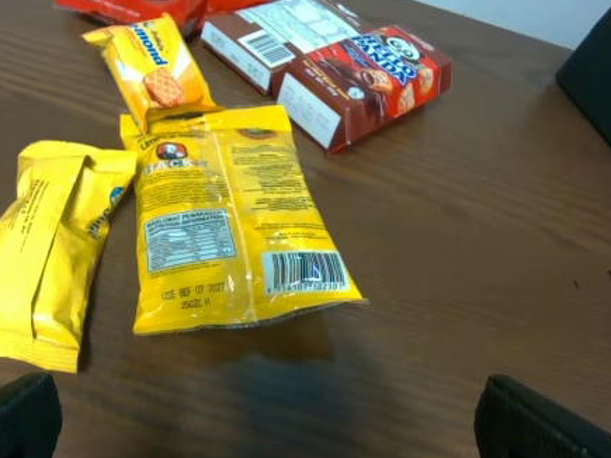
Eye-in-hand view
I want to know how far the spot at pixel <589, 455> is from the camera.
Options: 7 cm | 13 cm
7 cm
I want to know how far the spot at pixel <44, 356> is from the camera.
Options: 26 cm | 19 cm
19 cm
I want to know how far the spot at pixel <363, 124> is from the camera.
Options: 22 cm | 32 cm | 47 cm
32 cm
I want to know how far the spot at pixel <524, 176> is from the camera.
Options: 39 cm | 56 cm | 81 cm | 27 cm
39 cm
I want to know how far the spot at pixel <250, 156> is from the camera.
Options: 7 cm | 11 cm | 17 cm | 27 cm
27 cm
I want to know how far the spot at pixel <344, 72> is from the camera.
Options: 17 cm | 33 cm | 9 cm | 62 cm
33 cm
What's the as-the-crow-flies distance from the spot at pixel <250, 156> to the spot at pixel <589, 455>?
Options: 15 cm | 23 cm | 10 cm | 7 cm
23 cm
